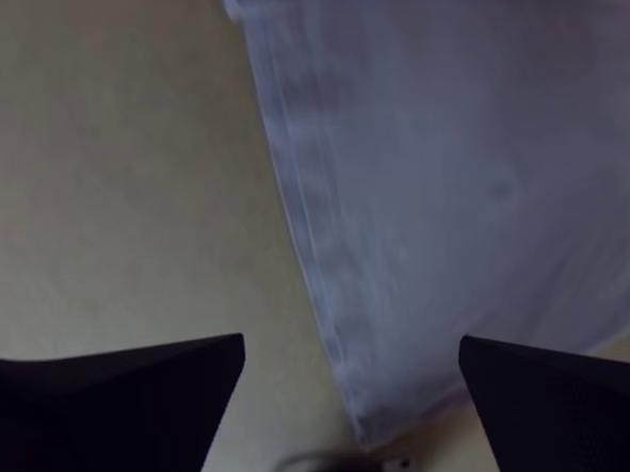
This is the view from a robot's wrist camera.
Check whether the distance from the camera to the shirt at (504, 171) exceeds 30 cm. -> No
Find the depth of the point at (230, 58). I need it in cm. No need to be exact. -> Roughly 17 cm.
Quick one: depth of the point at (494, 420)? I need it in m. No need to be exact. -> 0.08 m from the camera.
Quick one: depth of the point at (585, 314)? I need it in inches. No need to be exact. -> The depth is 9 in.
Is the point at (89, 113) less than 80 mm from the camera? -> No
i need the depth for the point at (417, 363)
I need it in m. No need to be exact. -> Approximately 0.22 m.
